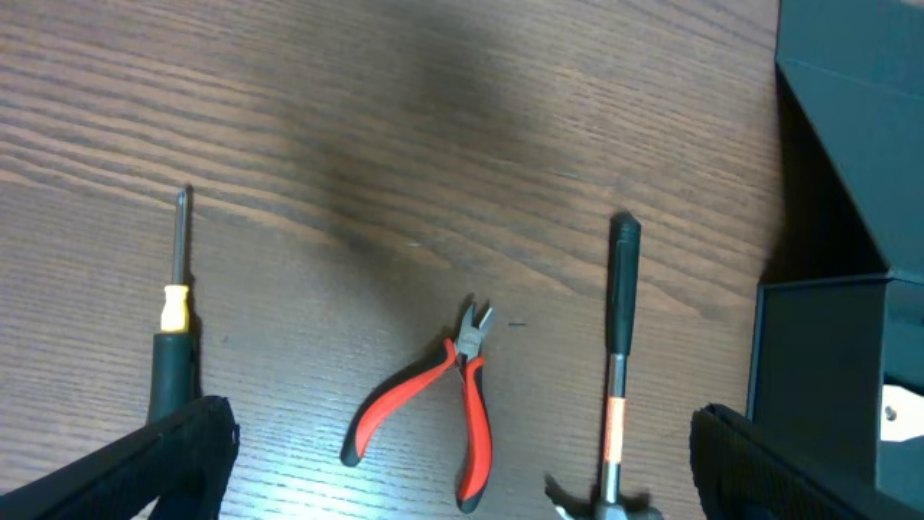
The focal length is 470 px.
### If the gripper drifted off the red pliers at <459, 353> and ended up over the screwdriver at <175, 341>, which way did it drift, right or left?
left

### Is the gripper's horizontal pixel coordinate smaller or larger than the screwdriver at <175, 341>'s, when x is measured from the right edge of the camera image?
smaller

